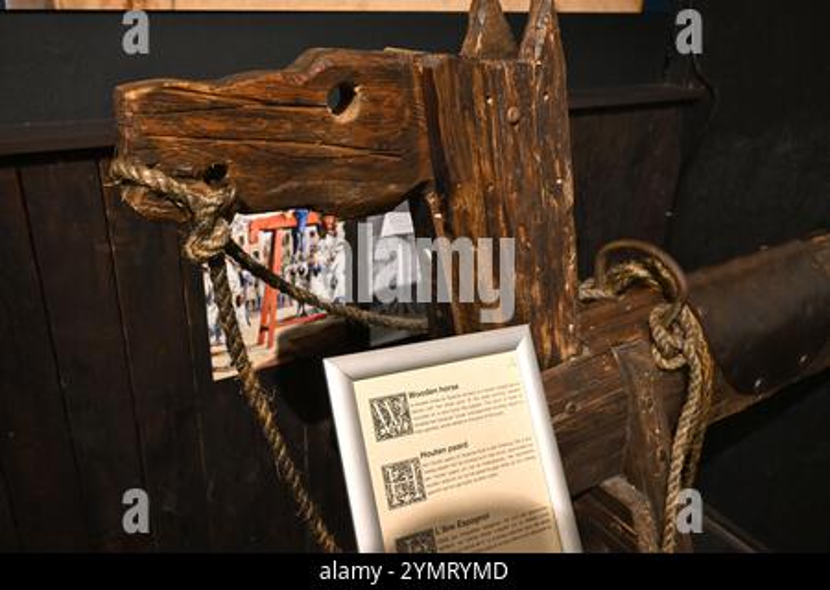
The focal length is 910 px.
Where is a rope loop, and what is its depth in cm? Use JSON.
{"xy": [668, 354], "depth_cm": 132.1}
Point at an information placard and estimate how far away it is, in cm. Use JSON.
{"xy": [450, 447], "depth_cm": 108.8}
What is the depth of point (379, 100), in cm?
107.6
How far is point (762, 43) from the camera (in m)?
1.961
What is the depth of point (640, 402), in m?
1.268
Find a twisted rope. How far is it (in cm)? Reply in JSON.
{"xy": [214, 255], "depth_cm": 99.6}
